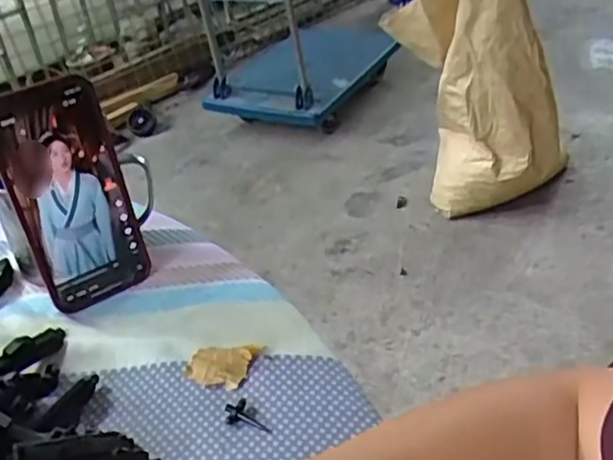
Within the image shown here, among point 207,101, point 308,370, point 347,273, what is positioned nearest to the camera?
point 308,370

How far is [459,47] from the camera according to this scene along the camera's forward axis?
70.75 inches

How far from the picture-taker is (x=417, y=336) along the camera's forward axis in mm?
1590

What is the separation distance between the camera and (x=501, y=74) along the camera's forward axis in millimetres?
1770

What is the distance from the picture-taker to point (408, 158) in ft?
7.35

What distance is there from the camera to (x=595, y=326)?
1.55 meters

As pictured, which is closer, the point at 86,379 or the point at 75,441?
the point at 75,441

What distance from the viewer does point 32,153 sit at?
462 mm

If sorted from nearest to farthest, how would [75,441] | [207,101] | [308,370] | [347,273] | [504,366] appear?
[75,441]
[308,370]
[504,366]
[347,273]
[207,101]

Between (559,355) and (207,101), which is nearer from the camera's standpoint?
(559,355)

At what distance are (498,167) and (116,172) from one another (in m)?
1.52

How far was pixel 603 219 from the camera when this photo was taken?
1.91 m

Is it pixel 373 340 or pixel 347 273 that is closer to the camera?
pixel 373 340

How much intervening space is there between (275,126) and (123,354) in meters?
2.07

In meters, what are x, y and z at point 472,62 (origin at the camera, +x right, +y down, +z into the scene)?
(0.429, -0.432, 1.788)

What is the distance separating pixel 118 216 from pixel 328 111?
2.14 m

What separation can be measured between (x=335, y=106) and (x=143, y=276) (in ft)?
7.09

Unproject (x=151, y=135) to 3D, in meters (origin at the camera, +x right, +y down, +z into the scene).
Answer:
(-0.612, -0.370, 2.700)

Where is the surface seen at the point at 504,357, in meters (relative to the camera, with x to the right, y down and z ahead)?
(0.433, 0.277, 1.511)

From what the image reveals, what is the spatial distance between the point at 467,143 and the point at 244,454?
1616 mm

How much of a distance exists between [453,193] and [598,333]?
59.2 centimetres

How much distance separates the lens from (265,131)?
96.34 inches

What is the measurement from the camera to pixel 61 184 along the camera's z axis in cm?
47.6
